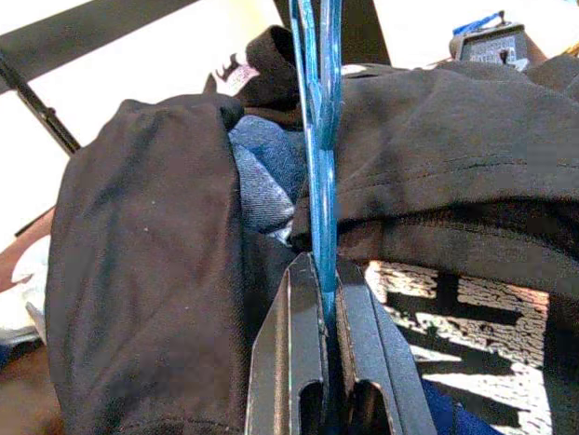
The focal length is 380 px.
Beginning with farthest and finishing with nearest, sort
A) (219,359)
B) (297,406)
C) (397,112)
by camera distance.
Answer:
1. (397,112)
2. (219,359)
3. (297,406)

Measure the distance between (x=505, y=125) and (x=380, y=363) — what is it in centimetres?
9.0

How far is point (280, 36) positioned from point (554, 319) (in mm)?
185

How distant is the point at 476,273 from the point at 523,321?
27mm

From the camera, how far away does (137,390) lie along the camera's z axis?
0.115 meters

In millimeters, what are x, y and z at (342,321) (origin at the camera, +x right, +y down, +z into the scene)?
(11, 21, 77)

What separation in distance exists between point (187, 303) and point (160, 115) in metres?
0.091

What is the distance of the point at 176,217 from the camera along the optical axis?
0.145 metres

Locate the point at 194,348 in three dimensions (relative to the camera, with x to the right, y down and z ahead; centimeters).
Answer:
(-2.9, 3.9, 11.3)

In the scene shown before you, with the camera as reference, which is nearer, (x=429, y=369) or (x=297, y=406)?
(x=297, y=406)

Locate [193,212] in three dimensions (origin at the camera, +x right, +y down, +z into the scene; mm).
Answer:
(-37, -2, 143)

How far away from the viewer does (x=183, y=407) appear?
11.0 cm

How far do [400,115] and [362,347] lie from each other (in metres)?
0.106

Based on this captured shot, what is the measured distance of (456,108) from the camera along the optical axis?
132 mm

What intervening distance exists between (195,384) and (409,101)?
0.420ft

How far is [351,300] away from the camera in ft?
0.262

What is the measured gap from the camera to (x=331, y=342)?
8.1cm

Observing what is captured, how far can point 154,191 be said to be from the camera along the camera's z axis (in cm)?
15.5

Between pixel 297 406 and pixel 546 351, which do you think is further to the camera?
pixel 546 351

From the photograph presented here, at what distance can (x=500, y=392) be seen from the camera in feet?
0.387

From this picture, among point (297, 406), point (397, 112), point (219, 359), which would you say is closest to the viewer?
point (297, 406)

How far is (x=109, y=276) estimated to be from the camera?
5.54 inches
